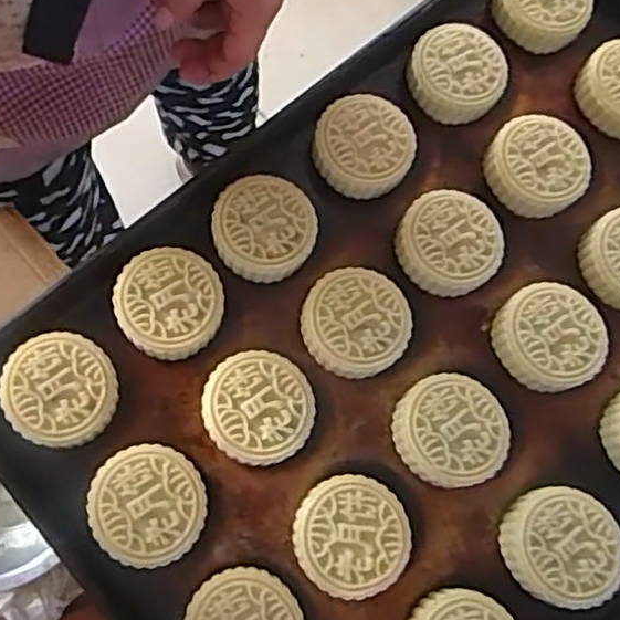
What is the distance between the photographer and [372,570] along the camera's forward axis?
0.44 metres

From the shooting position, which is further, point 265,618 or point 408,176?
point 408,176

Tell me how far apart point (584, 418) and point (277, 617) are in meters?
0.25

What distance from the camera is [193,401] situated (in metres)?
0.48

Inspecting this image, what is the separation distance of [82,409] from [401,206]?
26.8cm

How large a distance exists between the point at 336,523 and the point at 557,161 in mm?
298

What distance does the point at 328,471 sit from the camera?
0.48 metres

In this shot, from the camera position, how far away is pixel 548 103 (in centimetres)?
57.0

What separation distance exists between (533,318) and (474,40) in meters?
0.21

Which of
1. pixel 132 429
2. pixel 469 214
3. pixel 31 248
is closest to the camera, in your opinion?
pixel 132 429

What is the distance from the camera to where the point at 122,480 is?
1.424 feet

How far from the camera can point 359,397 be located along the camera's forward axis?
49.9 cm

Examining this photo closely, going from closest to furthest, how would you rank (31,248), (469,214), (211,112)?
(469,214) < (31,248) < (211,112)

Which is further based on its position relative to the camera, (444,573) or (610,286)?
(610,286)

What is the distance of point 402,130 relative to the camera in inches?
20.66

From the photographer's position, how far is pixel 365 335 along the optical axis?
1.585 ft

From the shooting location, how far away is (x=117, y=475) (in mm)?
434

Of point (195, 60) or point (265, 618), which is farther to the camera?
point (195, 60)

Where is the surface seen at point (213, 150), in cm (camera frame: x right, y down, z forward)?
(-14.1, -23.0, 104.8)

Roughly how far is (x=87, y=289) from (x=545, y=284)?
31.2 cm

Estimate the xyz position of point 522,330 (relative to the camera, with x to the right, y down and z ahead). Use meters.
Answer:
(0.140, 0.014, 0.503)

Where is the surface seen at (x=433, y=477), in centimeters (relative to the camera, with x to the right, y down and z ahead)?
(7.7, 10.6, 47.0)

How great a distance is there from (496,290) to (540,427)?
99 mm
